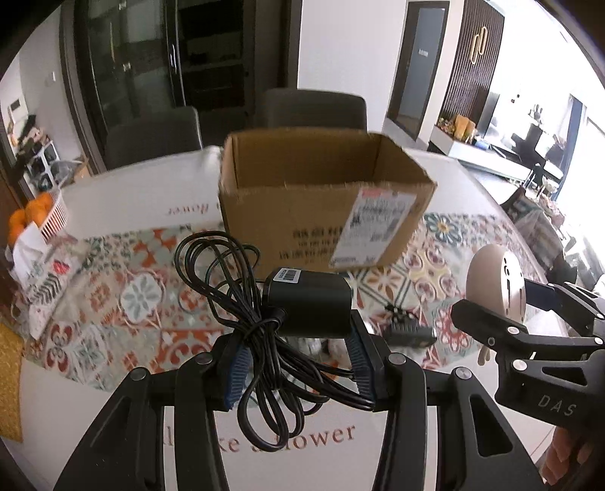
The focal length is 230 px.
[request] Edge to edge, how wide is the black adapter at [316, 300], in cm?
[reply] 4 cm
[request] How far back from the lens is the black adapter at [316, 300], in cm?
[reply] 10 cm
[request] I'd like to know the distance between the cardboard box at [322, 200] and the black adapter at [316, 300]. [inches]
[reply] 5 in
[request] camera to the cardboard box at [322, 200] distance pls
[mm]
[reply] 217 mm
